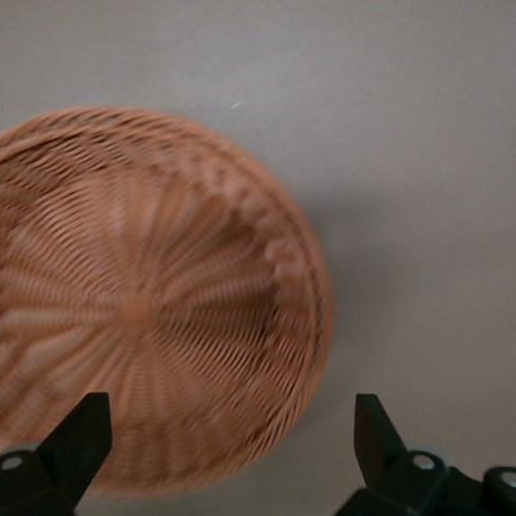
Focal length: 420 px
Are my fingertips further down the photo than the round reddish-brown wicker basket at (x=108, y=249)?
yes
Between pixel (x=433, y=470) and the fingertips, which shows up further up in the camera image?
the fingertips
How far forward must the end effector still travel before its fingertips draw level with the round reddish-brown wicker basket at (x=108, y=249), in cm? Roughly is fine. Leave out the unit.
17
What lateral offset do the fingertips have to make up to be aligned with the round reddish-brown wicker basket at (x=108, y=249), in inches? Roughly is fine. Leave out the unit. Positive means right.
-4
